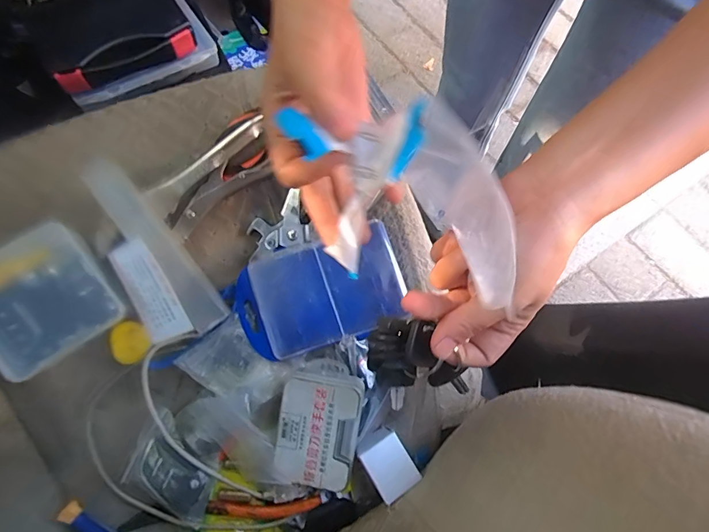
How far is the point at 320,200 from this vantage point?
26.1cm

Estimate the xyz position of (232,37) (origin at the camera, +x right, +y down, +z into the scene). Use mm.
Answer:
(-257, -484, 874)

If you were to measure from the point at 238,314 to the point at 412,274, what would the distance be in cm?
16.7

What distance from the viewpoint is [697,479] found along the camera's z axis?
15.5cm

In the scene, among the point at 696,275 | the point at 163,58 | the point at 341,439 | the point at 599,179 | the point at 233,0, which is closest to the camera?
the point at 599,179

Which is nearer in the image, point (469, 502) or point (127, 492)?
point (469, 502)

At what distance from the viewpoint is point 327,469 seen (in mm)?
348

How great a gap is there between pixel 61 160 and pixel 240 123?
18.2cm

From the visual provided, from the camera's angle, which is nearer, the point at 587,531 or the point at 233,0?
the point at 587,531

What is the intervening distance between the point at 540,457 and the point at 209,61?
77.2 centimetres

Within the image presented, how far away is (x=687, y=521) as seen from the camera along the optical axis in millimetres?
149

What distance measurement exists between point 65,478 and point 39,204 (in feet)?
0.807

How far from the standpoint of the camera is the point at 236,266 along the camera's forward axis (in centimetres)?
41.9

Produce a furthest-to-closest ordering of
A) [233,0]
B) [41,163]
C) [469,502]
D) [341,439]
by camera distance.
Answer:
[233,0]
[41,163]
[341,439]
[469,502]

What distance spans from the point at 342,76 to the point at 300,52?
0.090 feet

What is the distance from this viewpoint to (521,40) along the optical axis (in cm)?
50.5

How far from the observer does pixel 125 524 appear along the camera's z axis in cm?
36.0

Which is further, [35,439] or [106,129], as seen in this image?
[106,129]

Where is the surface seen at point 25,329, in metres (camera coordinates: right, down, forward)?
(-0.274, 0.053, 0.345)

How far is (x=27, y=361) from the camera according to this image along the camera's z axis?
0.344m

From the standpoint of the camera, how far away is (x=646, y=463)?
17.4 cm

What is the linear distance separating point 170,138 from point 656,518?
46.0 cm

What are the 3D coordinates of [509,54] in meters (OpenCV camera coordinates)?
(0.196, -0.267, 0.522)
